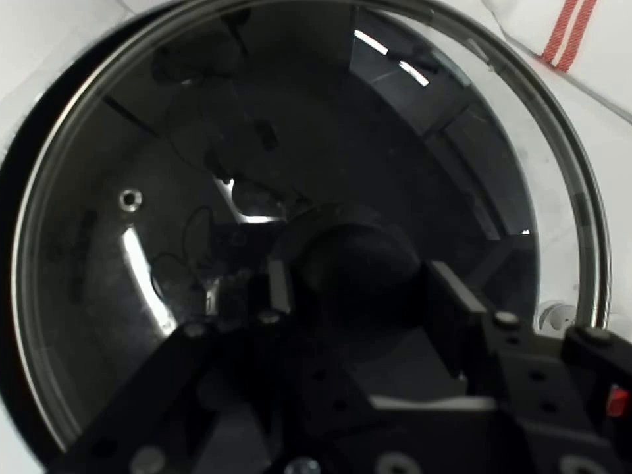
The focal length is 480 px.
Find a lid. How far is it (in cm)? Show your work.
Location: (272, 112)
Edges: (14, 249), (567, 123)
Apparent span = sqrt((567 - 14)^2 + (249 - 123)^2) = 567 px
Real span: about 24.1 cm
Depth = focal length * real span / apparent span = 480 * 24.1 / 567 = 20.4 cm
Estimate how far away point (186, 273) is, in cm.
20.5
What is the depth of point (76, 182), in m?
0.198
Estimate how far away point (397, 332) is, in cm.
16.3
